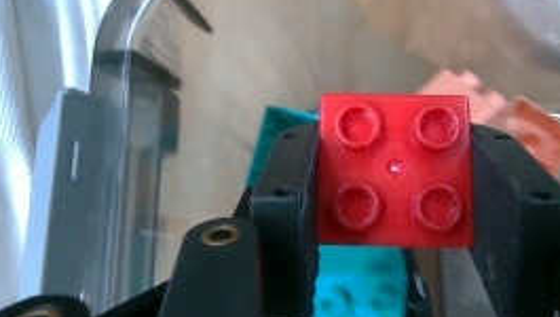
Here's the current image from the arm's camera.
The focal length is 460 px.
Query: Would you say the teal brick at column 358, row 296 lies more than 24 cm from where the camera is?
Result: No
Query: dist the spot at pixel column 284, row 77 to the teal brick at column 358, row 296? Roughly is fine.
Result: 13 cm
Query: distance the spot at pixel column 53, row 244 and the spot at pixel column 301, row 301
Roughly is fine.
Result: 7 cm
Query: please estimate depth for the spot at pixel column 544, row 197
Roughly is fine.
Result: 7 cm
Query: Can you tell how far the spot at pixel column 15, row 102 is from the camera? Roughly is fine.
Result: 26 cm
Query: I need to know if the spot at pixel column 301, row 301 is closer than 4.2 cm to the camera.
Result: No
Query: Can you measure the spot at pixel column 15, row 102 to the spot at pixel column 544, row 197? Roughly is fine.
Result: 26 cm
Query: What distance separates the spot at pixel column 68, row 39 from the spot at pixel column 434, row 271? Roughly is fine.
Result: 23 cm
